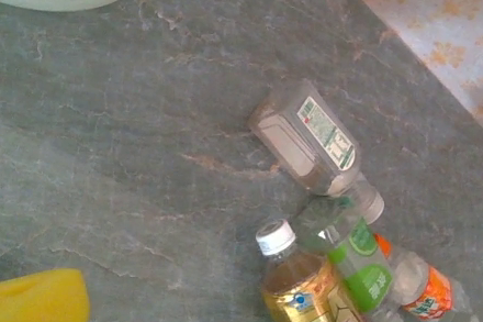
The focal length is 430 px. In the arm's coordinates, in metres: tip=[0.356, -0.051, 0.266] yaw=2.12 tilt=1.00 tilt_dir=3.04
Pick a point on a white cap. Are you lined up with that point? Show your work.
White cap: at (276, 236)
Spot straight below the gripper: (28, 257)
Error right in the picture ≈ 0.167 m
Error up in the picture ≈ 0.014 m
Picture right, in the arm's axes = (cos(yaw), sin(yaw)) = (cos(2.12), sin(2.12)) = (-0.522, 0.853)
Picture up, in the arm's axes = (-sin(yaw), cos(yaw)) = (-0.853, -0.522)
Move = error right * picture right + error up * picture up = 0.167 * (-0.522, 0.853) + 0.014 * (-0.853, -0.522) = (-0.099, 0.135) m
New position = tip + move = (0.356, -0.051) + (-0.099, 0.135) = (0.257, 0.084) m
Distance to move = sqrt((-0.099)^2 + 0.135^2) = 0.167 m
Lined up (within 0.02 m)? 0.167 >= 0.02, so no
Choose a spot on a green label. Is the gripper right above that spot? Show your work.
Green label: at (363, 242)
Spot straight below the gripper: (28, 257)
Error right in the picture ≈ 0.260 m
Error up in the picture ≈ 0.009 m
Picture right, in the arm's axes = (cos(yaw), sin(yaw)) = (cos(2.12), sin(2.12)) = (-0.522, 0.853)
Picture up, in the arm's axes = (-sin(yaw), cos(yaw)) = (-0.853, -0.522)
Move = error right * picture right + error up * picture up = 0.260 * (-0.522, 0.853) + 0.009 * (-0.853, -0.522) = (-0.143, 0.217) m
New position = tip + move = (0.356, -0.051) + (-0.143, 0.217) = (0.213, 0.166) m
Distance to move = sqrt((-0.143)^2 + 0.217^2) = 0.260 m
Lined up (within 0.02 m)? 0.260 >= 0.02, so no
